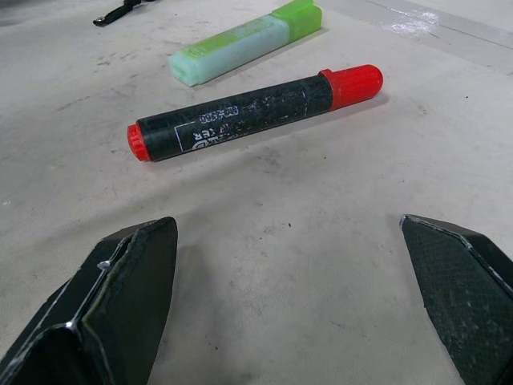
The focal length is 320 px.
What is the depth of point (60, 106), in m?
0.16
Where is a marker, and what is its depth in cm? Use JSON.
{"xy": [171, 134], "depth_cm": 12.7}
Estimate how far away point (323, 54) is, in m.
0.19
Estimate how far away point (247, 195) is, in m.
0.12
